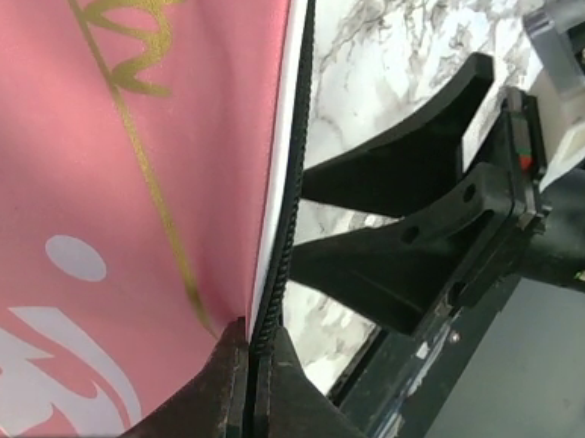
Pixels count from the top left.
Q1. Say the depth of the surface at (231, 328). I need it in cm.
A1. 13.9 cm.

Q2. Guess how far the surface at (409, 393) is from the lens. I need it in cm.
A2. 52.5 cm.

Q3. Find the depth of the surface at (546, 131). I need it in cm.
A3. 23.9 cm.

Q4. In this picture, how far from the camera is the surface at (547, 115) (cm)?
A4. 23.9 cm.

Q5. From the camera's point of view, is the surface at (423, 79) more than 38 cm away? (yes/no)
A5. Yes.

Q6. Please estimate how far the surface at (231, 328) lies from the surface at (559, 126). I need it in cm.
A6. 15.7 cm.

